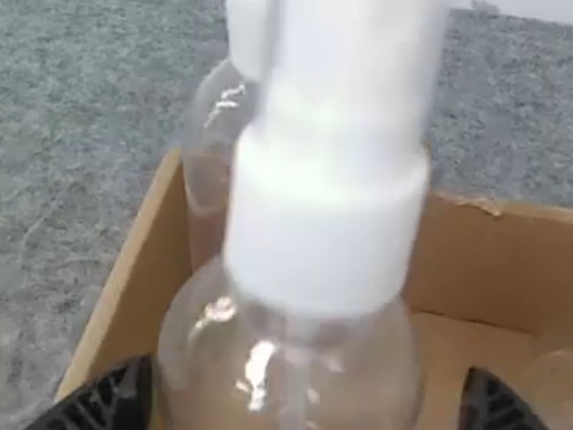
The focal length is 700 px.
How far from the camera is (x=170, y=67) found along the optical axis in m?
0.30

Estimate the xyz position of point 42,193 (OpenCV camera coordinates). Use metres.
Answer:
(-0.087, -0.008, 0.246)

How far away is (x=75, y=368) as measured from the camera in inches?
5.76

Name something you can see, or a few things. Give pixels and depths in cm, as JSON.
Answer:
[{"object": "shallow brown cardboard box", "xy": [516, 264], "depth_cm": 20.0}]

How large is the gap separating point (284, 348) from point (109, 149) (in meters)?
0.19

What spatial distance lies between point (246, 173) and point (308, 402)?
38 mm

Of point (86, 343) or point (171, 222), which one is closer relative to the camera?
point (86, 343)

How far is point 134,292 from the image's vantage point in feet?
0.54

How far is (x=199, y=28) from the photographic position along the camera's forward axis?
31.5cm

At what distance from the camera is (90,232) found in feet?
0.77

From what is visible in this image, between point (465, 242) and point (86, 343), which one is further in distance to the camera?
point (465, 242)

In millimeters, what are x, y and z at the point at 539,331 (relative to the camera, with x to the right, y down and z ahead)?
(76, 35, 216)

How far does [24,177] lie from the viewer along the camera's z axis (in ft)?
0.82

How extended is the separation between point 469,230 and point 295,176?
0.397ft

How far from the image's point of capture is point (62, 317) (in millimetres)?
213

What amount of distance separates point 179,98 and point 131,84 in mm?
22

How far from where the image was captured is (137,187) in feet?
0.82

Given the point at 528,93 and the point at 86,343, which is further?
the point at 528,93
